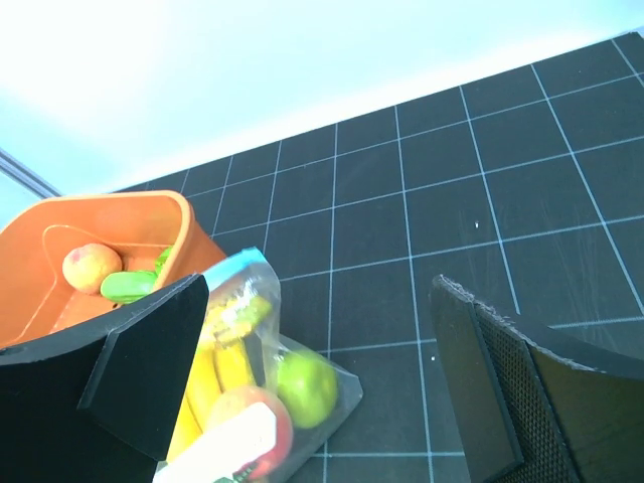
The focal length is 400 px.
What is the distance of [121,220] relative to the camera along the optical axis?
56.1 centimetres

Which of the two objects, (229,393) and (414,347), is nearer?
(229,393)

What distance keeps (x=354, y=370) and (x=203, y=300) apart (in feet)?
1.058

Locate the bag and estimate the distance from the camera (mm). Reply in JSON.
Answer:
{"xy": [252, 392], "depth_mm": 313}

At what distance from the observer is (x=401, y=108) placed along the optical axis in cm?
64.5

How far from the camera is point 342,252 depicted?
52.8 cm

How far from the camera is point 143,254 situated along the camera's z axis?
0.628 meters

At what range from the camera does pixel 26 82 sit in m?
0.679

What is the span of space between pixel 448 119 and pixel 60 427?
0.612 metres

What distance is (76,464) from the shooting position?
0.076m

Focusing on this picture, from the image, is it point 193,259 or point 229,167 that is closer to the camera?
point 193,259

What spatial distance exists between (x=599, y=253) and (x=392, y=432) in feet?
0.916

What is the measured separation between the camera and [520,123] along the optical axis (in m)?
0.535

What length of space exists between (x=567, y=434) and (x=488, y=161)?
506 mm

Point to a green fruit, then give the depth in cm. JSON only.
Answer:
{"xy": [305, 387], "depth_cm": 36.4}

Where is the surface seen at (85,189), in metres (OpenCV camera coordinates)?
(-0.550, -0.119, 0.900)

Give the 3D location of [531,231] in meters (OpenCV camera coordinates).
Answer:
(0.236, -0.010, 0.443)

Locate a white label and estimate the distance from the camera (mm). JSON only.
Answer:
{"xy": [216, 453], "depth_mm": 302}

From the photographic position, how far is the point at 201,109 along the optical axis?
705mm
